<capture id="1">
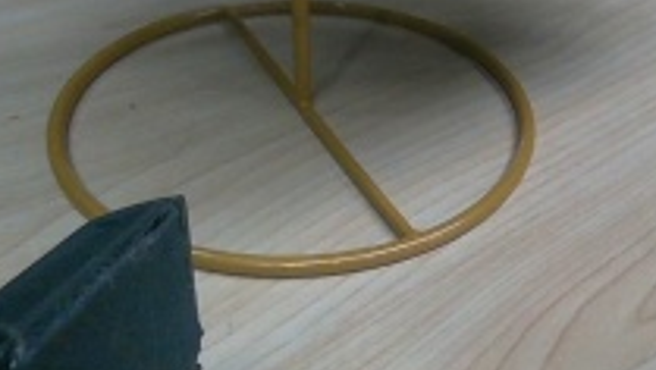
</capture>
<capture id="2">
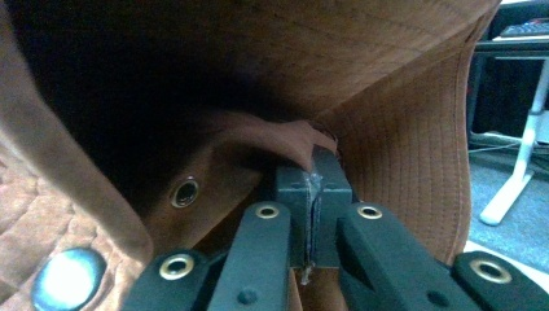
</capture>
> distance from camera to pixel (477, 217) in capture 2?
126.3 cm or so.
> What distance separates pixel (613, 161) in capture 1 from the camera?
Roughly 21.8 cm from the viewpoint.
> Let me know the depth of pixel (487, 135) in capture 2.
169.8 cm.
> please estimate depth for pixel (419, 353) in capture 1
About 16.0 cm.
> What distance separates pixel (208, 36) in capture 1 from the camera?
28.8 cm.
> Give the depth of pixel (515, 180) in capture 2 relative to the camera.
Its depth is about 139.7 cm.
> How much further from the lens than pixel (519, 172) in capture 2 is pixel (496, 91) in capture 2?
Looks like 21.5 cm.
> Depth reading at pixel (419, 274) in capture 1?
Pixel (419, 274) in capture 1 sits about 18.1 cm away.
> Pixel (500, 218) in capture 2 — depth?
Depth: 122.0 cm.
